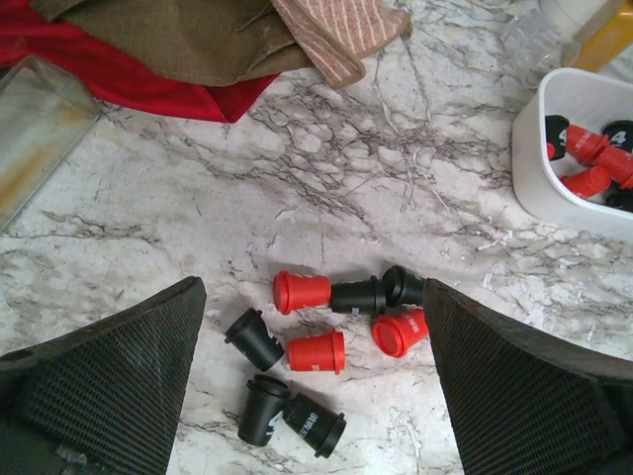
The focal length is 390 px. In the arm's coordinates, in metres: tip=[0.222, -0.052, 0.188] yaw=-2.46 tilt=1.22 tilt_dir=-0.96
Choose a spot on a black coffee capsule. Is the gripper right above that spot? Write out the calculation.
Black coffee capsule: at (313, 421)
Where the gripper would land: (272, 330)
Error right in the image ≈ 0.031 m
Error up in the image ≈ -0.065 m
Image right, in the arm's axes = (cos(yaw), sin(yaw)) = (cos(-2.46), sin(-2.46)) = (-0.777, -0.630)
Image up, in the arm's axes = (-sin(yaw), cos(yaw)) = (0.630, -0.777)
Move = error right · image right + error up · image up = 0.031 · (-0.777, -0.630) + (-0.065) · (0.630, -0.777) = (-0.065, 0.031) m
Goal = tip + move = (0.222, -0.052) + (-0.065, 0.031) = (0.157, -0.021) m
Distance to move = √((-0.065)² + 0.031²) = 0.072 m
Lined up (within 0.02 m)? 0.072 ≥ 0.02, so no
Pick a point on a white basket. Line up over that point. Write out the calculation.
White basket: at (591, 99)
Where the gripper would land: (272, 330)
Error right in the image ≈ 0.341 m
Error up in the image ≈ 0.252 m
Image right, in the arm's axes = (cos(yaw), sin(yaw)) = (cos(-2.46), sin(-2.46)) = (-0.777, -0.630)
Image up, in the arm's axes = (-sin(yaw), cos(yaw)) = (0.630, -0.777)
Move = error right · image right + error up · image up = 0.341 · (-0.777, -0.630) + 0.252 · (0.630, -0.777) = (-0.106, -0.411) m
Goal = tip + move = (0.222, -0.052) + (-0.106, -0.411) = (0.116, -0.463) m
Distance to move = √((-0.106)² + (-0.411)²) = 0.424 m
Lined up to begin with (within 0.02 m)? 0.424 ≥ 0.02, so no
